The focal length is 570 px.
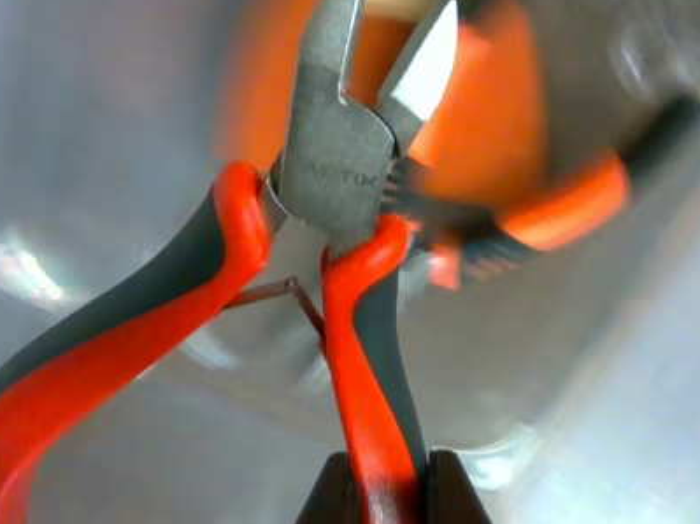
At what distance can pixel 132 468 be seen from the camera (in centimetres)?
24.9

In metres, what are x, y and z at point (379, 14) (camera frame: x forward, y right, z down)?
(0.156, 0.008, -0.067)

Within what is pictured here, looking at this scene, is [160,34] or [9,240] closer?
[160,34]

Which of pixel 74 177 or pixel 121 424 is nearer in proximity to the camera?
pixel 74 177

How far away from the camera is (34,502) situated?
265 mm

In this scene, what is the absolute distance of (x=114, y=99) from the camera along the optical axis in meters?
0.192

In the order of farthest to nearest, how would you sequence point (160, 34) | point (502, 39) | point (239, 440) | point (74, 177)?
point (239, 440) → point (74, 177) → point (160, 34) → point (502, 39)

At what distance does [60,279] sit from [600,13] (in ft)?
0.670

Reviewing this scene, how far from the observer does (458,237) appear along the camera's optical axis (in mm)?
184

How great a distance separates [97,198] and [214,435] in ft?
0.337

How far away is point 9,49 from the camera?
0.630 ft

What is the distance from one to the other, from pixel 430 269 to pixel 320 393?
6.7 centimetres

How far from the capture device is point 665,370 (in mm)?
196

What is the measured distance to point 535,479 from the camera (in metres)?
0.220

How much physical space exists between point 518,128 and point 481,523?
13.0 centimetres

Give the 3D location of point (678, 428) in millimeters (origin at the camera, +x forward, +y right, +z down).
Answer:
(203, 124, 63)

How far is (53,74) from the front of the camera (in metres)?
0.193

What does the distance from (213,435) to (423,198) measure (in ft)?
0.436

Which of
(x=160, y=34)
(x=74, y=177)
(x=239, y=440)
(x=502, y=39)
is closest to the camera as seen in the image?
(x=502, y=39)

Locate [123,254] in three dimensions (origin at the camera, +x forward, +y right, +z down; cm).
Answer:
(21.2, -8.0, -0.2)

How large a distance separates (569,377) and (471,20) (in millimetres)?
128

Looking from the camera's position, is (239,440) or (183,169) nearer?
(183,169)

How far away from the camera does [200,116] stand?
0.189 metres
